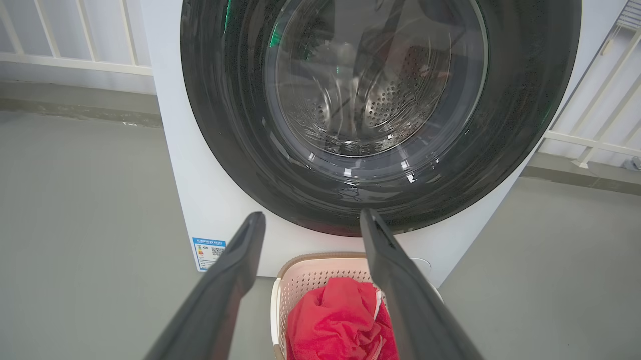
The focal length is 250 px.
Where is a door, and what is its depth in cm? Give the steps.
Position in the image: (226, 125)
Endpoints: (195, 118), (552, 118)
Size in pixels = 552 − 195 = 357 px
Physical size ≈ 45.4 cm
Depth = focal length × physical size / size in pixels = 250 × 45.4 / 357 = 31.8 cm
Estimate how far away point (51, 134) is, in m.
0.862
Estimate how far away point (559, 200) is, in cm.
101.8
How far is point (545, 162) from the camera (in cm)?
115.6
